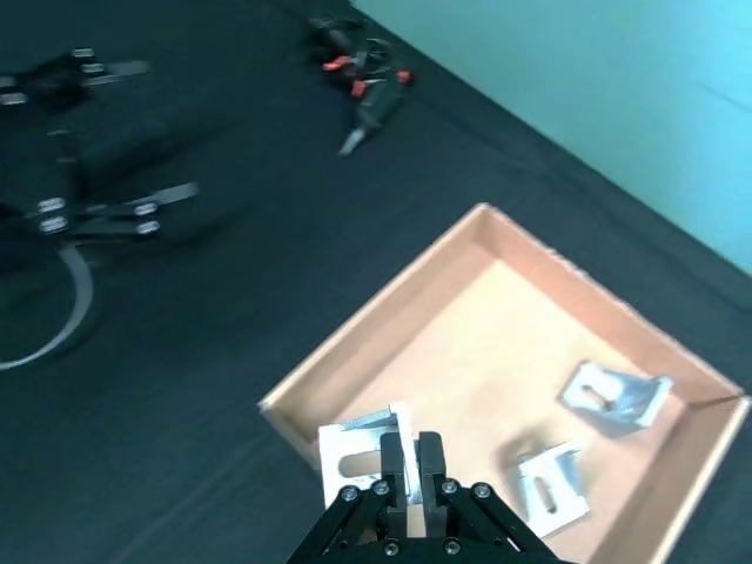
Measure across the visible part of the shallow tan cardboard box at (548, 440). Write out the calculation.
Physical size ≈ 20.2 cm
Edges: (363, 308), (678, 534)
Size in pixels = √((678 − 363)² + (534 − 308)²) = 388 px
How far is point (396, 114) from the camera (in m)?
0.420
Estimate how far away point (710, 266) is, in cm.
35.7
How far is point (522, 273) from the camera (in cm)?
34.0
